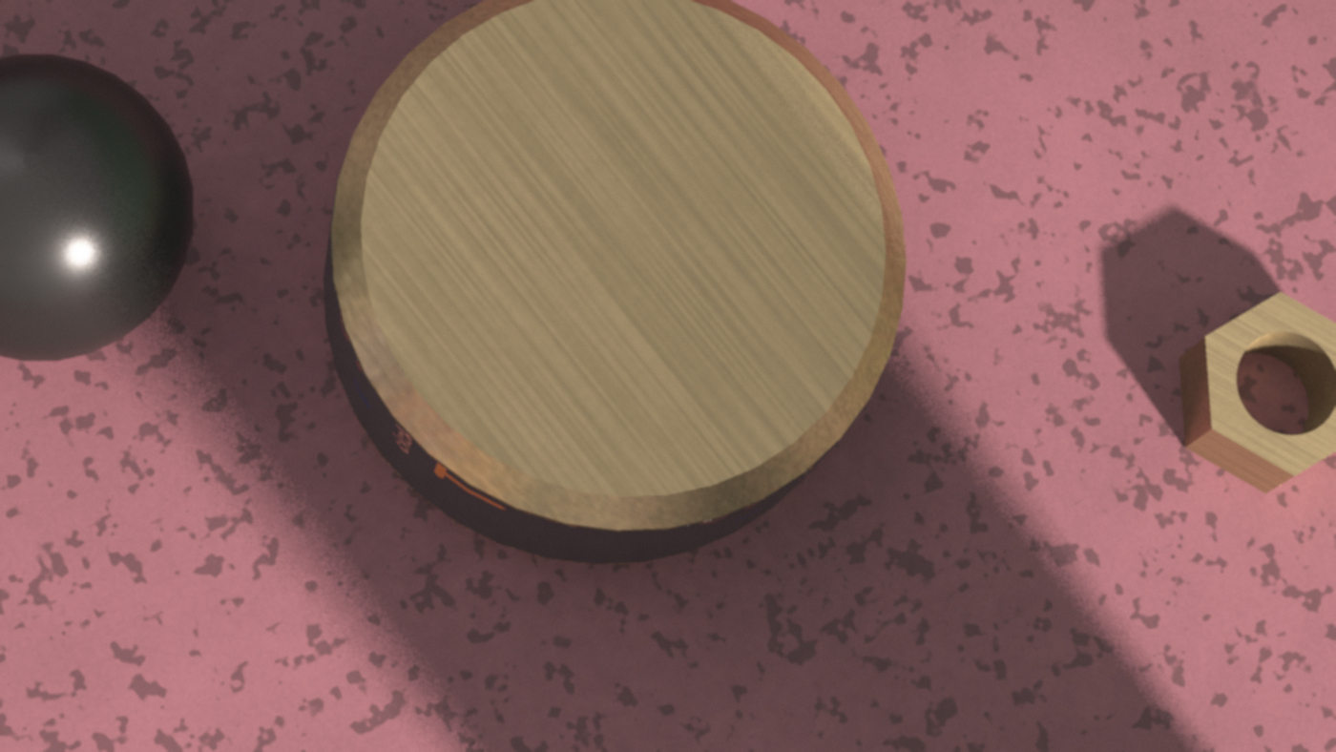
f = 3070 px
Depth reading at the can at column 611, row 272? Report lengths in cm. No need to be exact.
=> 44 centimetres
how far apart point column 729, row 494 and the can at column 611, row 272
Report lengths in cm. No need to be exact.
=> 4 centimetres
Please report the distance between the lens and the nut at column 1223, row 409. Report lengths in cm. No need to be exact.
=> 48 centimetres
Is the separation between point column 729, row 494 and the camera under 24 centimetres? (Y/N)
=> N
